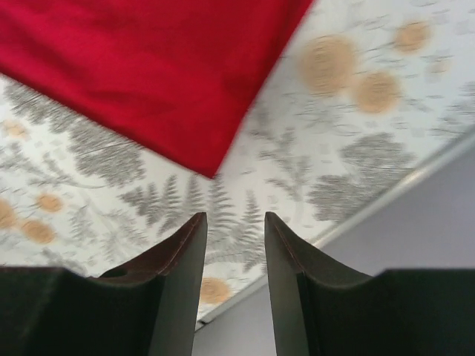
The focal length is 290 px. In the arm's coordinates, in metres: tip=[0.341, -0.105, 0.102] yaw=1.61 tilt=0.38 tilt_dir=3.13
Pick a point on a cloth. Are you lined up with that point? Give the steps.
Cloth: at (171, 73)
Where the gripper would land: (234, 152)
Gap right in the picture ≈ -0.043 m
Gap up in the picture ≈ 0.059 m
Picture right, in the arm's axes = (cos(yaw), sin(yaw)) = (cos(1.61), sin(1.61)) = (-0.039, 0.999)
Picture up, in the arm's axes = (-sin(yaw), cos(yaw)) = (-0.999, -0.039)
Move = gap right × picture right + gap up × picture up = -0.043 × (-0.039, 0.999) + 0.059 × (-0.999, -0.039) = (-0.057, -0.045) m
Goal = tip + move = (0.341, -0.105) + (-0.057, -0.045) = (0.284, -0.150) m
Length of the move = √((-0.057)² + (-0.045)²) = 0.073 m
Lined up (within 0.02 m)? 0.073 ≥ 0.02, so no
